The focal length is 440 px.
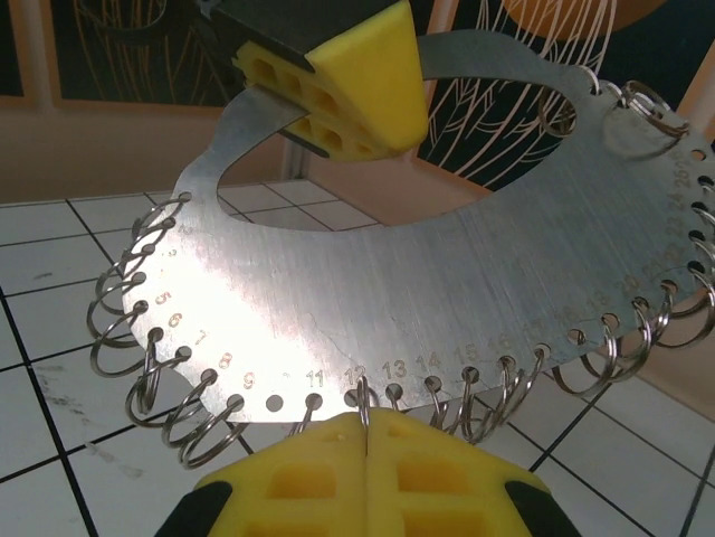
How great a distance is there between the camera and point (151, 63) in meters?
0.65

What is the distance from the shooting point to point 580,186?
128 millimetres

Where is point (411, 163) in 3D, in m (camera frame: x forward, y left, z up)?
(0.709, -0.087, 0.175)

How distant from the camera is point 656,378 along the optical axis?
1.643ft

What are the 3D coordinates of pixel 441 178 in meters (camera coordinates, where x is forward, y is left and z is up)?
(0.673, -0.129, 0.144)

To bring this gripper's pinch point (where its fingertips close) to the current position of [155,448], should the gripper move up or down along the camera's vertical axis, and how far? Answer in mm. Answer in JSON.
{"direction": "down", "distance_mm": 85}

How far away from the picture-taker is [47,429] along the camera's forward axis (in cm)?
29.7

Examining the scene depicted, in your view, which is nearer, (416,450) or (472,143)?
(416,450)

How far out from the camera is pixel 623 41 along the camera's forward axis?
0.47 metres

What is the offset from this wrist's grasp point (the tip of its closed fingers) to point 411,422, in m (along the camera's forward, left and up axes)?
(-0.011, -0.008, 0.007)

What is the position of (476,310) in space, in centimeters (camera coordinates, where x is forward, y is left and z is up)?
(11.4, -3.1, -1.0)

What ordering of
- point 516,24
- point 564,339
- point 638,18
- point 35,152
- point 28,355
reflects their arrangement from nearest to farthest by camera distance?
point 564,339, point 28,355, point 638,18, point 516,24, point 35,152

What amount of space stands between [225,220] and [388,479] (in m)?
0.09

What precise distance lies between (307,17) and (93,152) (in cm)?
65.2

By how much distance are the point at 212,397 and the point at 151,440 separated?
0.24 m

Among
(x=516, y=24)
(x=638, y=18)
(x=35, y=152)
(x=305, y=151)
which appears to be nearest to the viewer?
(x=638, y=18)

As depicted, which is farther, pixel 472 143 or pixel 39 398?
pixel 472 143

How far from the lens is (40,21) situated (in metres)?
0.55

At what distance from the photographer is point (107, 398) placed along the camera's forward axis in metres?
0.33

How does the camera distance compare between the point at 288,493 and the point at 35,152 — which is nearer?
the point at 288,493

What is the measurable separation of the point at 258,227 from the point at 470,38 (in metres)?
0.10

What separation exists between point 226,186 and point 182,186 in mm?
636

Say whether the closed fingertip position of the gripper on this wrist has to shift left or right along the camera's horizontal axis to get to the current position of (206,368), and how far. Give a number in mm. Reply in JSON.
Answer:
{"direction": "left", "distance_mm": 40}

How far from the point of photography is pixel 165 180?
73.1 cm

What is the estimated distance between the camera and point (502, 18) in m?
0.56

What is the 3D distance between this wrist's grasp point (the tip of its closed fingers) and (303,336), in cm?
3.1

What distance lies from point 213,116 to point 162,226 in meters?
0.69
